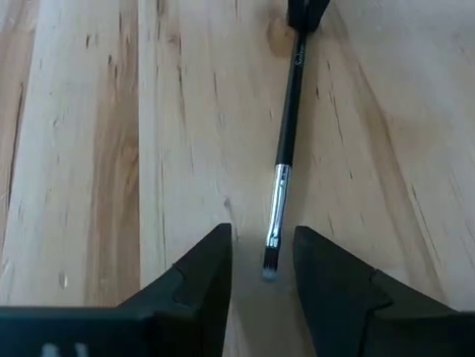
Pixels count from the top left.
1. how far do I still have to push forward to be even with the slim makeup brush at x=286, y=153
(Unit: metres) Roughly is fine.
Still 0.02 m.
2. Looking at the wrist feed, should the fingers be moved up or down to point at the slim makeup brush at x=286, y=153?
Looks like up.
